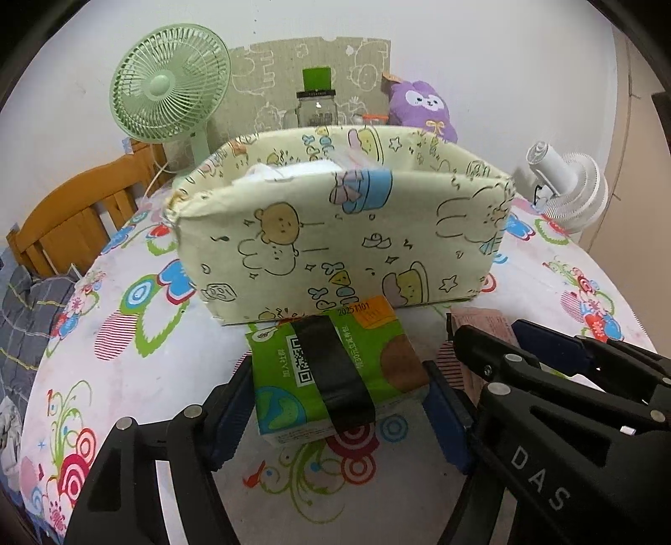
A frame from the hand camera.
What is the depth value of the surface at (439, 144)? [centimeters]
18 centimeters from the camera.
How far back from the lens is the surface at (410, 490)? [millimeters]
I'd estimate 95 millimeters.
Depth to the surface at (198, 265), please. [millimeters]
About 121 millimeters.
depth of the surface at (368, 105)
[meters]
Its depth is about 0.49 meters.
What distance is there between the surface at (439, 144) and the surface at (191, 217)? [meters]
Around 0.20 meters, point to point.
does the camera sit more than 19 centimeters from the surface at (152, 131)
Yes.
